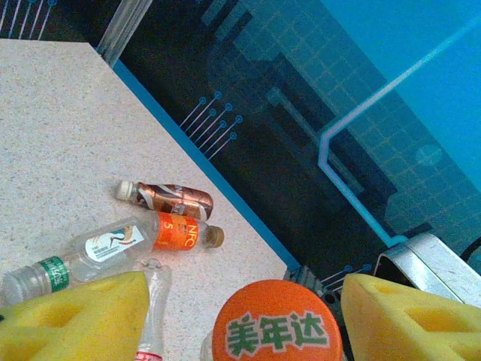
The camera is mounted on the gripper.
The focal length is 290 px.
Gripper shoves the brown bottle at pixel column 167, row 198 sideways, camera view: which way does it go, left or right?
Left.
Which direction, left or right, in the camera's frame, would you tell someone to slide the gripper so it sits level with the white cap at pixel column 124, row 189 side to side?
Left.
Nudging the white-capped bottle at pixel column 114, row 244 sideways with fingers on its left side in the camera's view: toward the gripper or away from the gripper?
Toward the gripper.
